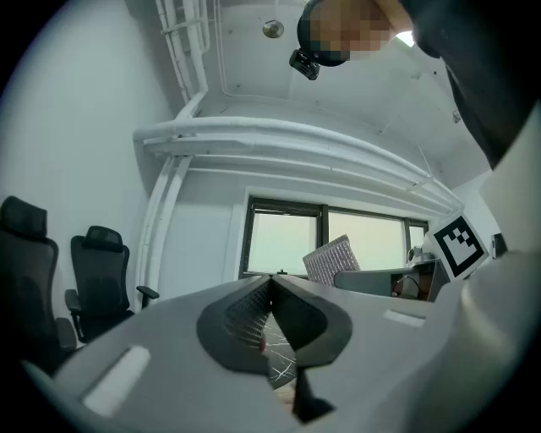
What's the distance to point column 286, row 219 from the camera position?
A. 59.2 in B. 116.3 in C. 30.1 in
A
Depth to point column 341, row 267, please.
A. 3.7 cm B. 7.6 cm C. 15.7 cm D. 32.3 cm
C
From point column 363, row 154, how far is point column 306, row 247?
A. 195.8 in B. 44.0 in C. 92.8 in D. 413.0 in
B
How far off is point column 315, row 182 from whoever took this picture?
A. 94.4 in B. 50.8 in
B
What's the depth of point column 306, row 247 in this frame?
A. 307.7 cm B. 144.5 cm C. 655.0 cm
B
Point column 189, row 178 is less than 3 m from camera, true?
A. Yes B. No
A
